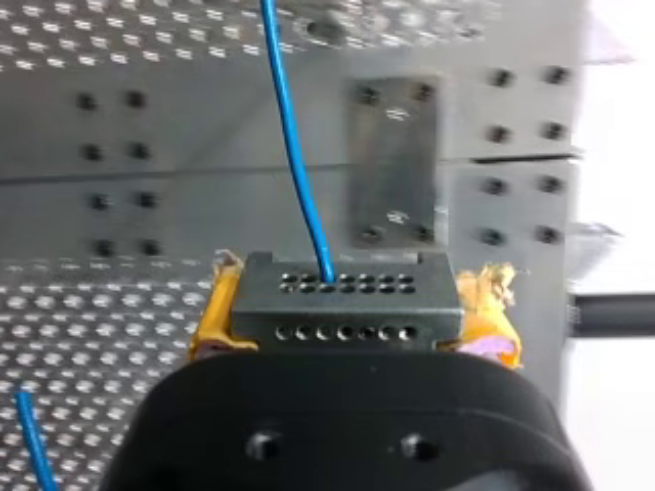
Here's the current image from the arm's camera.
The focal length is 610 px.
Query: the depth at the surface at 619,195, in mm?
Result: 381
Query: Estimate how far from the lens the surface at 588,334 is. In mm, please.
Result: 401
Query: the depth at the surface at 570,359, in mm?
Result: 409
